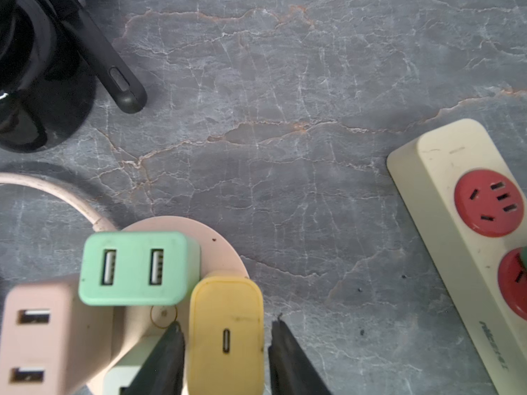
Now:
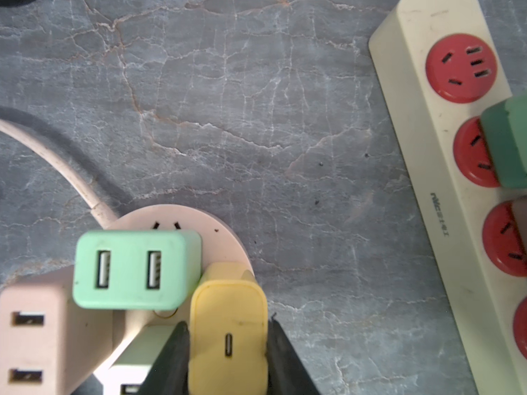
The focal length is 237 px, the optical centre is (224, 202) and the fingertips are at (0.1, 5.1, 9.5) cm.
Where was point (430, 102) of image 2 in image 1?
[466, 237]
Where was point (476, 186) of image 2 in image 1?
out of view
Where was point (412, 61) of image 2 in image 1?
[441, 198]
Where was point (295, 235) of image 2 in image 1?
[345, 372]
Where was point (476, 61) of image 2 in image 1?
[502, 196]
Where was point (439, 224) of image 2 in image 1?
[495, 355]
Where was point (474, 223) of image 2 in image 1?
out of view
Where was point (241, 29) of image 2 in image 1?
[264, 158]
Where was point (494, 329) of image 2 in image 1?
out of view
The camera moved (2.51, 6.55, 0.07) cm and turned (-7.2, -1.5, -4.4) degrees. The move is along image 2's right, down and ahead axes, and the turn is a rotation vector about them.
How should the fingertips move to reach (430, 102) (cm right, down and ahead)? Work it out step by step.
In image 1: (466, 237)
Lens distortion: small
Corrected for the turn = (466, 237) rotated by (7.2, 1.5, 4.4) degrees = (473, 226)
Shift in y = 226 - 102 = 124 px
Pixels from centre = 226 - 202 = 24 px
Depth = (focal length * move down - pixels from centre * move ahead) / shift = (237 * 6.55 - 24 * 0.07) / 124 = (1552.35 - 1.68) / 124 = 1550.67 / 124 = 12.5 cm
Right of the camera ~ 10.9 cm
Down from the camera ~ -4.9 cm
From the fingertips = (right, down, depth) - fingertips = (10.9, -4.9, 12.5) - (0.1, 5.1, 9.5) = (10.8, -10.0, 3.0) cm
Between the fingers? no
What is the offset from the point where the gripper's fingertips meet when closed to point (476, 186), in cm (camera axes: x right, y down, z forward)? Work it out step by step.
In image 1: out of view, so can't triangulate
Estimated depth ~ 12.8 cm
Right of the camera = (x - centre x) * depth / focal length = (476 - 224) * 12.8 / 237 = 13.6 cm
Down from the camera = (y - centre y) * depth / focal length = (186 - 202) * 12.8 / 237 = -0.9 cm
From the fingertips = (right, down, depth) - fingertips = (13.6, -0.9, 12.8) - (0.1, 5.1, 9.5) = (13.5, -6.0, 3.3) cm
Between the fingers? no
